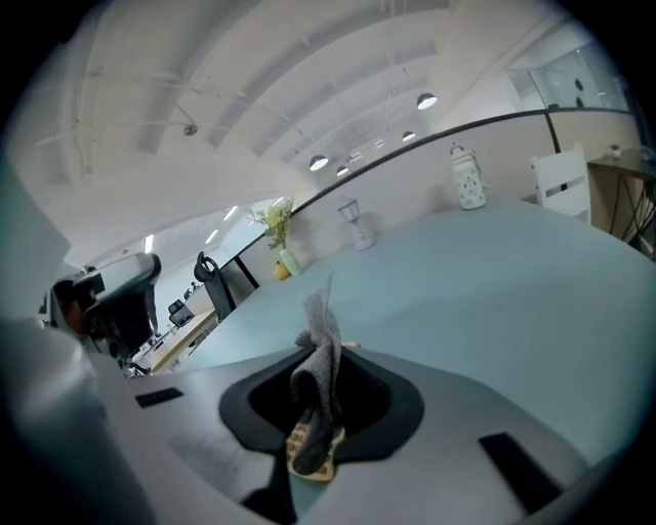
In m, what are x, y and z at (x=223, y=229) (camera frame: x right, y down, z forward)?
(-3.925, -1.476, 5.192)

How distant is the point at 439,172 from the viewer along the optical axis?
1.390 feet

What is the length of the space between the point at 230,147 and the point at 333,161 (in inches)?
150.13

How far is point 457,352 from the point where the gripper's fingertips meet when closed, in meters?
0.142

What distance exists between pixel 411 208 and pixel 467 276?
41.7 cm

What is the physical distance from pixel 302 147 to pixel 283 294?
5306 mm

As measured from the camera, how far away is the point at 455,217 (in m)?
0.360

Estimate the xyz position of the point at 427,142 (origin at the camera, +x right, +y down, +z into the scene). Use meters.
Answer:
(0.351, -0.437, 0.393)

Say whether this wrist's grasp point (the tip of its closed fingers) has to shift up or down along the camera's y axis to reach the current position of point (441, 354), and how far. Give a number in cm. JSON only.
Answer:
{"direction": "down", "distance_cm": 3.6}

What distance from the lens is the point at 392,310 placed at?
0.221 metres

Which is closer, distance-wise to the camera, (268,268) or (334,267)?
(334,267)

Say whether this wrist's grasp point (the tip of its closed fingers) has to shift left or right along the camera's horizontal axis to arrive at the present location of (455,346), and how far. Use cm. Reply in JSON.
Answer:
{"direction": "right", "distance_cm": 14.0}

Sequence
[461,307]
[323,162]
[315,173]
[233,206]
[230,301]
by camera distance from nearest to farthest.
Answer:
[461,307], [230,301], [233,206], [323,162], [315,173]

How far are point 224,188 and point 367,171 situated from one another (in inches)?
135.94

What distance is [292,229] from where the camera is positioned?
2.322 ft

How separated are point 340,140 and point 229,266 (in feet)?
18.506

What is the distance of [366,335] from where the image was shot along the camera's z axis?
204mm

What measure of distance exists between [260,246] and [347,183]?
0.560m

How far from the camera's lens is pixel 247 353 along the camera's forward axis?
1.014ft

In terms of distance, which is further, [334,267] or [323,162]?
[323,162]

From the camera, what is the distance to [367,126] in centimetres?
402.6

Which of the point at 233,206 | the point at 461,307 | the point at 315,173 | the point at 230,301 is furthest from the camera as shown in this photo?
the point at 315,173

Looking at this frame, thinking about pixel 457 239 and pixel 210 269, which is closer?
pixel 457 239

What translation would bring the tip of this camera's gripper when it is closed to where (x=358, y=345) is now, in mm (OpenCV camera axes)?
(46, 43, 73)

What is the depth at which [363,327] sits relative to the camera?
221 millimetres

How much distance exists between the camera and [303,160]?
473.0 centimetres

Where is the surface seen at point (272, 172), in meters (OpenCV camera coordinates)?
(-1.614, -2.804, 4.011)
